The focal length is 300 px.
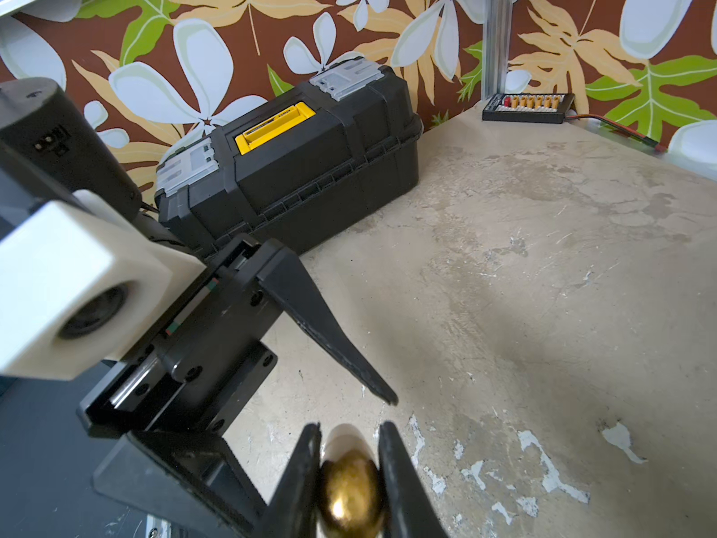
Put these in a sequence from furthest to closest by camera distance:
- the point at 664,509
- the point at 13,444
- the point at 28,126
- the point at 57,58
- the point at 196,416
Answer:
1. the point at 13,444
2. the point at 57,58
3. the point at 664,509
4. the point at 196,416
5. the point at 28,126

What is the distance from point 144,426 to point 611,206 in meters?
0.549

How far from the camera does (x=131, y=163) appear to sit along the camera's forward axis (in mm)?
512

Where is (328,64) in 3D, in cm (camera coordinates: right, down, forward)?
(-5.7, -35.2, 55.4)

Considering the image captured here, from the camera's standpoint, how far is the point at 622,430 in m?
0.279

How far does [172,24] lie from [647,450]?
727mm

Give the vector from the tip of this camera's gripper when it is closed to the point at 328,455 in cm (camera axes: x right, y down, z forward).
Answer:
(-0.5, -0.3, -1.3)

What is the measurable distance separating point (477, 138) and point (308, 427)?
24.99 inches

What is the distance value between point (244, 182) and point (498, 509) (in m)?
0.436

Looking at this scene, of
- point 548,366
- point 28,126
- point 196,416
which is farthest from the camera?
point 548,366

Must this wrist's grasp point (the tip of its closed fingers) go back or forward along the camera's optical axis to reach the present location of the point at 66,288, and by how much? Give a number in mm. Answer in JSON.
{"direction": "back", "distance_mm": 35}

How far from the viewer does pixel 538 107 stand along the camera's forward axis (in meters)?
0.580

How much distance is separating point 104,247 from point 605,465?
373mm

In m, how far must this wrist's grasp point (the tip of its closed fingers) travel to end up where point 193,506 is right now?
0.065

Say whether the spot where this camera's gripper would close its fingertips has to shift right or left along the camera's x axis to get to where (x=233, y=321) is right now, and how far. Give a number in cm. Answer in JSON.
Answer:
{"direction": "left", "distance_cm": 5.5}

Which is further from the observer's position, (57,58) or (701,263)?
(57,58)

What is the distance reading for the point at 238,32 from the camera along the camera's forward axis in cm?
47.1

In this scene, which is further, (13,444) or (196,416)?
(13,444)

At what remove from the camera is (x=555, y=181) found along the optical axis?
0.481 m

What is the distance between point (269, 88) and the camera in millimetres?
536

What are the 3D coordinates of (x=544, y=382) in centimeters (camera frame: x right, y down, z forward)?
(19.0, 10.9, 31.7)

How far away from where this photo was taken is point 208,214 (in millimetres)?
408

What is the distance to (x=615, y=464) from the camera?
267mm

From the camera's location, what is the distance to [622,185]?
44.3 cm

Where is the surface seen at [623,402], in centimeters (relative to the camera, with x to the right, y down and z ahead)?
(24.5, 11.6, 29.1)

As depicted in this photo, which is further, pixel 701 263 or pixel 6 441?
pixel 6 441

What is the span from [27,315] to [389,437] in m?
0.088
